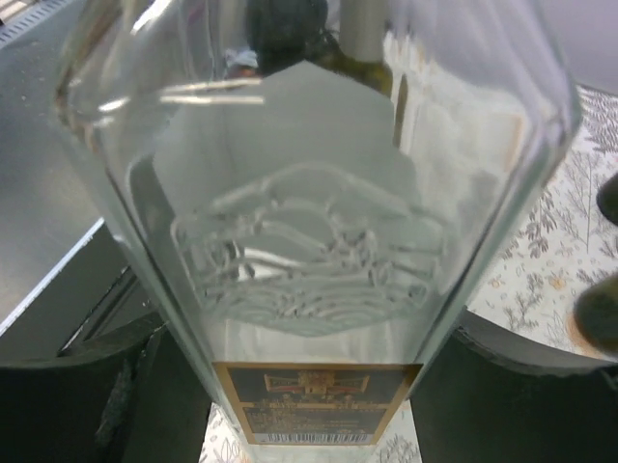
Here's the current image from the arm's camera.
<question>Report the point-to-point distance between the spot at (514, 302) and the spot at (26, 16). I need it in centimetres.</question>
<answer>My estimate is 83.4 centimetres.</answer>
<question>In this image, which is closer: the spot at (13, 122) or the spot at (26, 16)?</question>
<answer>That would be the spot at (13, 122).</answer>
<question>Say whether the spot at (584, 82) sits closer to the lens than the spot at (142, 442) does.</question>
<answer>no</answer>
